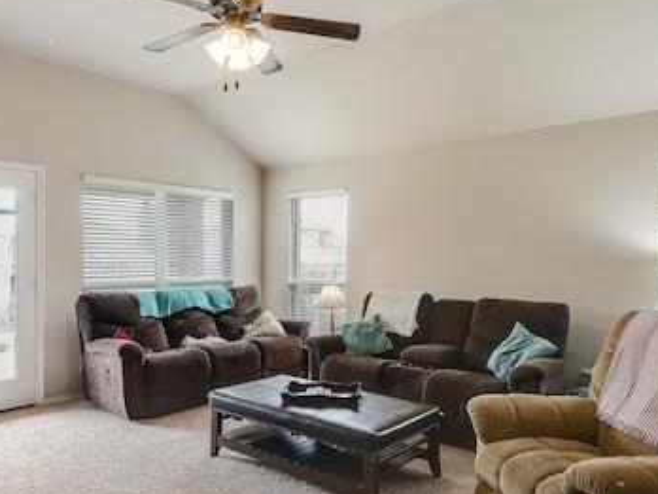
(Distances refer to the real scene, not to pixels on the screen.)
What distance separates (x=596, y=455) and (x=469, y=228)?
293cm

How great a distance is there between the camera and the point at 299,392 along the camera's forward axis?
11.4ft

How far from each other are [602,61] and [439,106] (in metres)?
1.38

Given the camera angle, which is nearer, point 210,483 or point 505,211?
point 210,483

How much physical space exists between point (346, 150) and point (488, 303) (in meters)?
2.32

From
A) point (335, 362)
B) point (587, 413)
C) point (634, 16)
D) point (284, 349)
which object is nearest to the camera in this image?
point (587, 413)

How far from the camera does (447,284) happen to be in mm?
5436

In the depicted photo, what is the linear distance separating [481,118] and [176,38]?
288 cm

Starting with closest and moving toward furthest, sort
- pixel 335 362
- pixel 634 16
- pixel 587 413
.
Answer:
pixel 587 413 < pixel 634 16 < pixel 335 362

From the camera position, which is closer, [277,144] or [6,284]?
[6,284]

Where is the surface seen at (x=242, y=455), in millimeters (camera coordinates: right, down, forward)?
(-557, 1346, 3622)

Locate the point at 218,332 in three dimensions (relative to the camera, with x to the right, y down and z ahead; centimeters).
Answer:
(-112, 87, 570)

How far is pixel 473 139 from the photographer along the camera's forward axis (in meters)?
5.30

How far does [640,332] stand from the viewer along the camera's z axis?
278 centimetres

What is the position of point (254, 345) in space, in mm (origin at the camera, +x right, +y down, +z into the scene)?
(-708, 933, 5319)

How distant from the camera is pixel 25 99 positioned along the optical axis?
4.85 meters

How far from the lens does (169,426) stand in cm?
430

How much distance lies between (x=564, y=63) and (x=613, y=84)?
1.34 ft

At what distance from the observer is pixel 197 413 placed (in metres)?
4.67

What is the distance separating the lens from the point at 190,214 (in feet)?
20.5

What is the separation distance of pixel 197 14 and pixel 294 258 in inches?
131

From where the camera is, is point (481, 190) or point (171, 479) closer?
point (171, 479)

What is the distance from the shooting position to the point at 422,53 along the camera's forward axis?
451 centimetres
